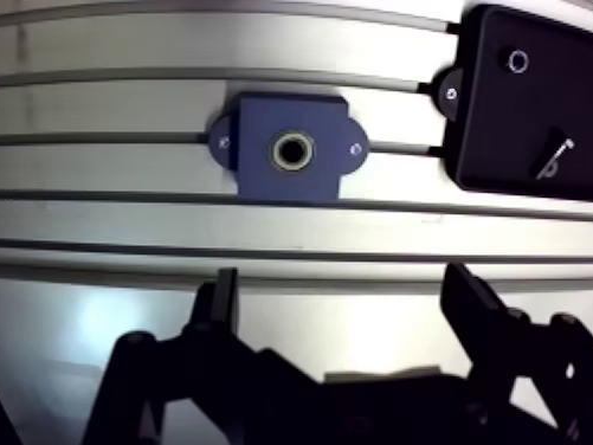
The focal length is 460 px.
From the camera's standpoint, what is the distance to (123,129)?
0.321m

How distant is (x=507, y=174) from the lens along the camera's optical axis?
36.2 centimetres

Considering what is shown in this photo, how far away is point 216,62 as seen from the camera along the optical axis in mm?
305

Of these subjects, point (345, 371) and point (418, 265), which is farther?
point (345, 371)

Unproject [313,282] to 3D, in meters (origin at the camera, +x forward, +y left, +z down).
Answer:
(0.399, -0.015, 0.053)

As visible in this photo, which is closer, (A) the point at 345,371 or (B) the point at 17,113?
(B) the point at 17,113

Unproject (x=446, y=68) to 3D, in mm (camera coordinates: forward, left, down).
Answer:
(319, -116, -117)

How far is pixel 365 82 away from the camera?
32.9 cm

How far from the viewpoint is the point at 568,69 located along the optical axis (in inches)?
12.61

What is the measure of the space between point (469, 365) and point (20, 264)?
475mm

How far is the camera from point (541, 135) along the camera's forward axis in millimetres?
348

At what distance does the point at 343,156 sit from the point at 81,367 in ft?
1.097

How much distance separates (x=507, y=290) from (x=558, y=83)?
0.671ft

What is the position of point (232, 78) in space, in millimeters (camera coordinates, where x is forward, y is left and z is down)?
(315, 45, -104)

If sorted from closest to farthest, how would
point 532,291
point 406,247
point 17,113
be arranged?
1. point 17,113
2. point 406,247
3. point 532,291

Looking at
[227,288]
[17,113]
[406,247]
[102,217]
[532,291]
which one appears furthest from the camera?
[532,291]

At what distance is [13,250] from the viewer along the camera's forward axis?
0.363 metres

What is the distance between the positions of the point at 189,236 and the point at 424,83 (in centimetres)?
22.5

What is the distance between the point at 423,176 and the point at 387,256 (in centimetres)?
8.1

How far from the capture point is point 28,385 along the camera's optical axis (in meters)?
0.425

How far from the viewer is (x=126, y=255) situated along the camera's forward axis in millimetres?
374

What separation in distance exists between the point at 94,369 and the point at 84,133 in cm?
24.6

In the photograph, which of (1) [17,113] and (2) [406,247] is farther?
(2) [406,247]
